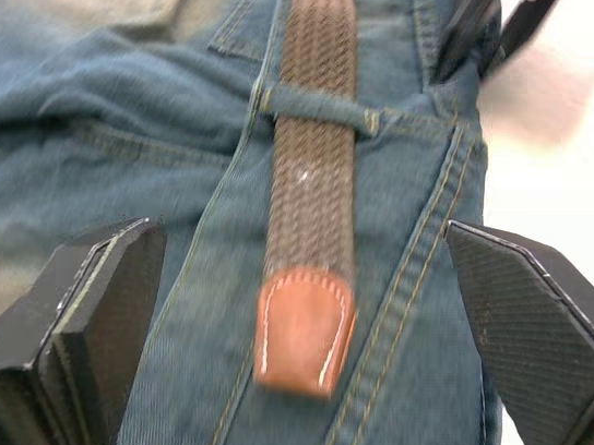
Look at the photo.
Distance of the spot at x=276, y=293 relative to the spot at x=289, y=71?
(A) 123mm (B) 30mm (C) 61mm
A
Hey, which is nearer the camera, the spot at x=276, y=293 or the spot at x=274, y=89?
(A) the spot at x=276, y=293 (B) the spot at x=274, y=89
A
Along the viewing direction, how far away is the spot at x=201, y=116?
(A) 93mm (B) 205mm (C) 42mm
B
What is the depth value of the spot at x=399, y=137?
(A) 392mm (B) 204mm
B
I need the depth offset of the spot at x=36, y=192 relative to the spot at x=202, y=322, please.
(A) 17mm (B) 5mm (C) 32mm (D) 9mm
C
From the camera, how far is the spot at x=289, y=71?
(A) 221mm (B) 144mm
A
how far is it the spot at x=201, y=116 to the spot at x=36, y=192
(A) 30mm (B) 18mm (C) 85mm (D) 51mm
C
